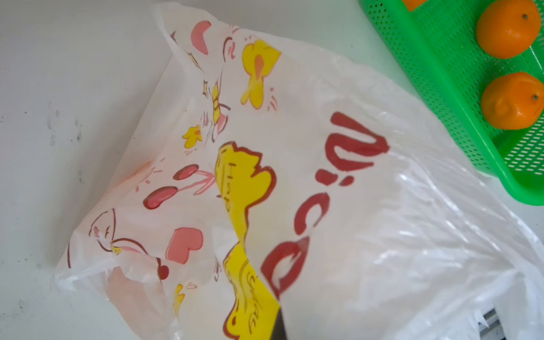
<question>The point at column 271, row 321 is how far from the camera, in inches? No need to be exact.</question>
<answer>6 in.</answer>
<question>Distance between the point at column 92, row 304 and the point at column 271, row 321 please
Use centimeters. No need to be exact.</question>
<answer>28 cm.</answer>
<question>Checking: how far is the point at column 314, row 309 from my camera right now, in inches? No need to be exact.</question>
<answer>3 in.</answer>
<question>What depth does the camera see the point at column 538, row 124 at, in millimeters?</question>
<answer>389 mm.</answer>
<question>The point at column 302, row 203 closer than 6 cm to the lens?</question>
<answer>No.</answer>
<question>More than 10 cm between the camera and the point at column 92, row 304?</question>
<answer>Yes.</answer>
